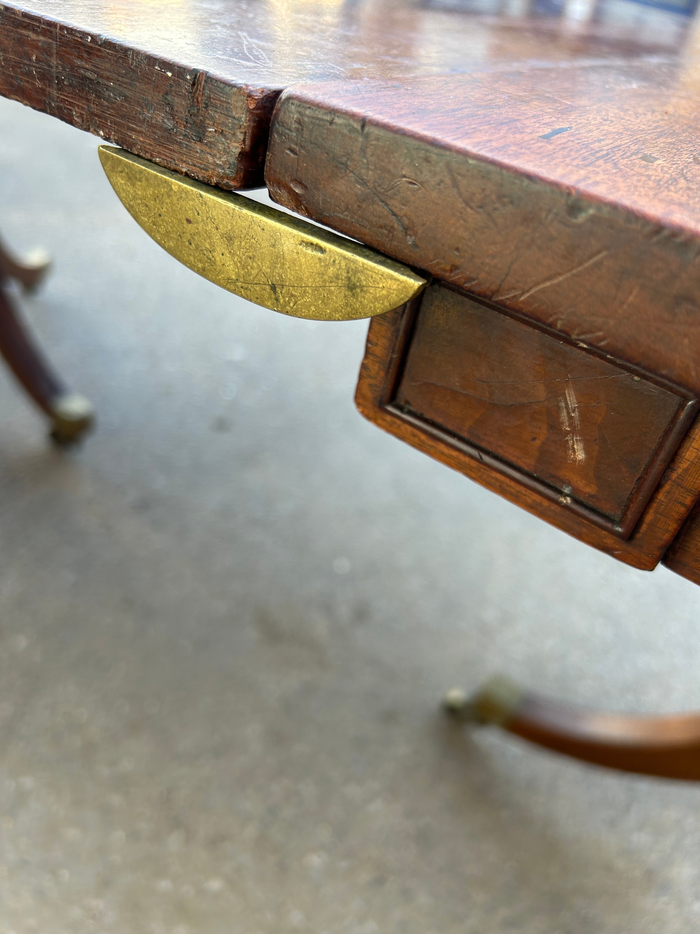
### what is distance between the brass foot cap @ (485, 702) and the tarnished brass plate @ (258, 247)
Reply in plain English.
Looks like 17.9 inches.

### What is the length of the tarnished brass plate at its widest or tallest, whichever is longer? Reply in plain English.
Approximately 4.3 inches.

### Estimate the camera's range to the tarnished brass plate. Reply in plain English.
That's 13.5 inches.

